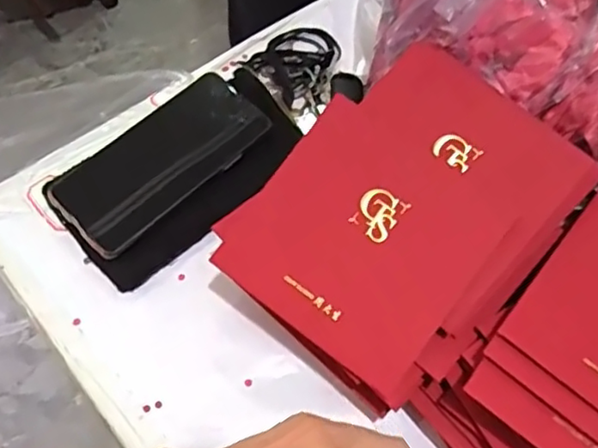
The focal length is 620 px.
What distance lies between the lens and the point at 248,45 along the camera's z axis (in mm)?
570

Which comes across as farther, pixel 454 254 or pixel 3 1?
pixel 3 1

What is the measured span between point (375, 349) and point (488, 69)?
210mm

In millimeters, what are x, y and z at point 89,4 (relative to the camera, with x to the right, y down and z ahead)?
(-561, -589, 1666)

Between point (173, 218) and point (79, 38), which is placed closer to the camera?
point (173, 218)

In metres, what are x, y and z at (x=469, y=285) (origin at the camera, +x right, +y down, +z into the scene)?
(0.102, 0.037, 0.372)

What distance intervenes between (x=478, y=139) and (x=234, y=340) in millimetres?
215

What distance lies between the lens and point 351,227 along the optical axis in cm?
39.1

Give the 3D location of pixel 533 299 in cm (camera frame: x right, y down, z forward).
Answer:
(14.0, 4.5, 37.0)

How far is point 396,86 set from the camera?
41.3 centimetres

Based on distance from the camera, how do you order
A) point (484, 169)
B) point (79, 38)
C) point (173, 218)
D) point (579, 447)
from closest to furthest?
point (579, 447) → point (484, 169) → point (173, 218) → point (79, 38)

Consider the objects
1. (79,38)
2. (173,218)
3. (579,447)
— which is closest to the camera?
(579,447)

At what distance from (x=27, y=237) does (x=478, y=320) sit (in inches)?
13.17

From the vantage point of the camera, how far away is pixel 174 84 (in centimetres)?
54.9

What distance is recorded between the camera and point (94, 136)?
0.513 m

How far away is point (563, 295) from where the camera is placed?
1.233 ft

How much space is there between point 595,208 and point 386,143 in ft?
0.479

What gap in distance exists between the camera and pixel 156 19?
1639 millimetres

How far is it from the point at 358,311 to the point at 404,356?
0.123ft

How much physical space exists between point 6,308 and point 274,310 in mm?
1086

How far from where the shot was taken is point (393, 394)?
371 millimetres

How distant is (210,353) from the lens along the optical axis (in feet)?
1.424

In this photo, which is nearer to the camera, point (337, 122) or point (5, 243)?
point (337, 122)
